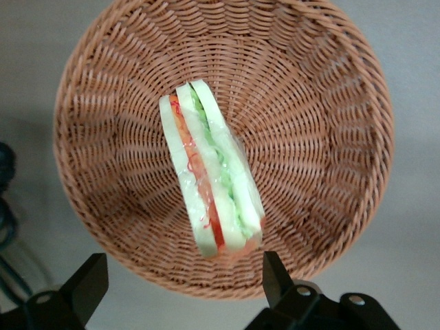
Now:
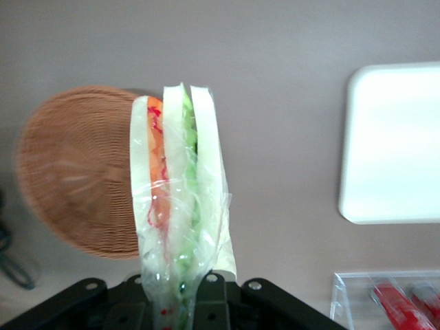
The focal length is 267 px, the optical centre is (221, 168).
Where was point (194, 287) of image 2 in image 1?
moved
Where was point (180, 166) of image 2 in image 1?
moved
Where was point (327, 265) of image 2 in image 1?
out of view
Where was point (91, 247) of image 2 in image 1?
[152, 271]
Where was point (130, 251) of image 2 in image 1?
[216, 286]
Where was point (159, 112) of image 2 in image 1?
moved
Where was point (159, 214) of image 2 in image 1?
moved
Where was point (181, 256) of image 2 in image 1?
moved
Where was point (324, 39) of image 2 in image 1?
out of view
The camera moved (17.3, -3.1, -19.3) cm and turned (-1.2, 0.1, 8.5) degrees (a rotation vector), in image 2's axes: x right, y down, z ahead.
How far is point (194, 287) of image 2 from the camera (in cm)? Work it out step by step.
In image 1: it moved, so can't triangulate
Estimated depth ≈ 11.2 cm
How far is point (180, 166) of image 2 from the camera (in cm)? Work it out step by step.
In image 1: it moved, so can't triangulate
Estimated depth ≈ 13.4 cm
